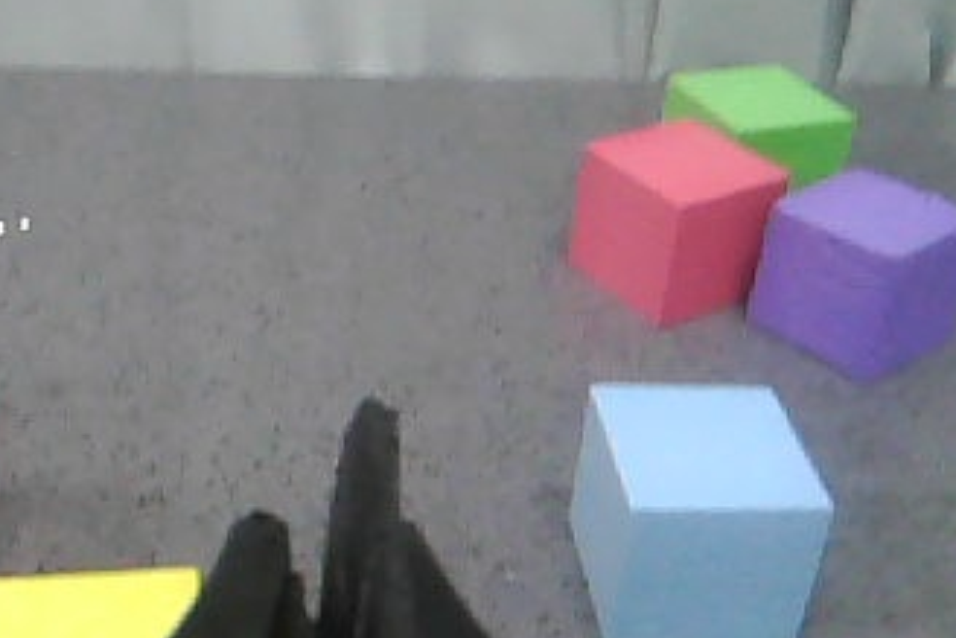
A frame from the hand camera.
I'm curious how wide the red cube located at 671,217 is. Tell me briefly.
The red cube located at 671,217: about 8 centimetres.

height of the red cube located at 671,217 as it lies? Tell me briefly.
Its top is 6 centimetres up.

